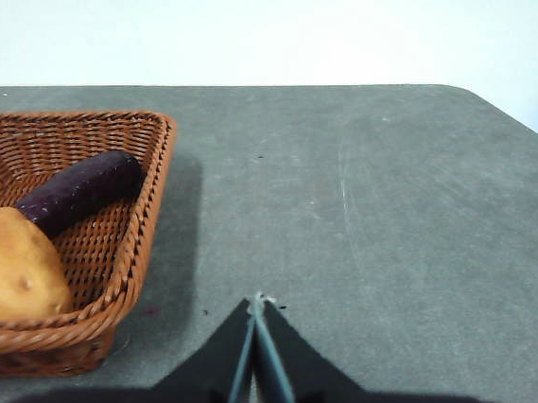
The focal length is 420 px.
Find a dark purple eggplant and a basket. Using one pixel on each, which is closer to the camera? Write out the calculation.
Dark purple eggplant: pixel (108, 177), depth ~ 35.2 cm
Basket: pixel (5, 153), depth ~ 39.9 cm
Depths: 35.2 < 39.9
Closer to the camera: dark purple eggplant
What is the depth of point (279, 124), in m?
0.575
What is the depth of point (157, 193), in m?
0.298
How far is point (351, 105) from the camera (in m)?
0.642
